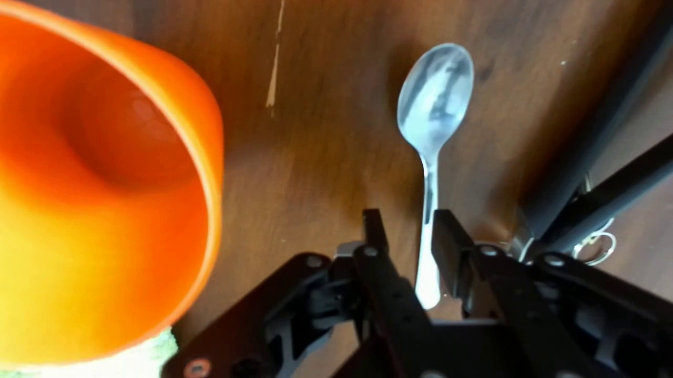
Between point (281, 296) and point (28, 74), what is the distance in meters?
0.095

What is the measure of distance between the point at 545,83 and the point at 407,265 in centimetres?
10.4

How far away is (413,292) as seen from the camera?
99 mm

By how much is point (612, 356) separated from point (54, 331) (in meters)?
0.142

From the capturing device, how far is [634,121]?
181mm

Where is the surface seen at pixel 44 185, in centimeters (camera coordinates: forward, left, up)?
(12.7, 9.6, 0.2)

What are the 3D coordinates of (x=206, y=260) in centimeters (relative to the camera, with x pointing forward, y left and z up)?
(8.2, 2.8, -1.5)

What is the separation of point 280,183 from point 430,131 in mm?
67

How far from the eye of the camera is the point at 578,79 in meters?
0.168

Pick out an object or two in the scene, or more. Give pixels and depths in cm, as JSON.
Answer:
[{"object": "orange cup", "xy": [100, 205], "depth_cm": 14.0}, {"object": "silver teaspoon", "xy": [433, 126], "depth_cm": 15.9}]

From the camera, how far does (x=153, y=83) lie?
6.9cm

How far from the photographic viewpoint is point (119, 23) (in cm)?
13.5

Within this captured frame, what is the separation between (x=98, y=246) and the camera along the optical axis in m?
0.122

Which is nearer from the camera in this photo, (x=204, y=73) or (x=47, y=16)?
(x=47, y=16)

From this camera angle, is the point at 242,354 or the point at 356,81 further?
the point at 356,81

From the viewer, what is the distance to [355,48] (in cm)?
14.9

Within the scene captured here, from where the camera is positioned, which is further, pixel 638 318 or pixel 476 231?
pixel 476 231

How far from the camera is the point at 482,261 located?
122 mm
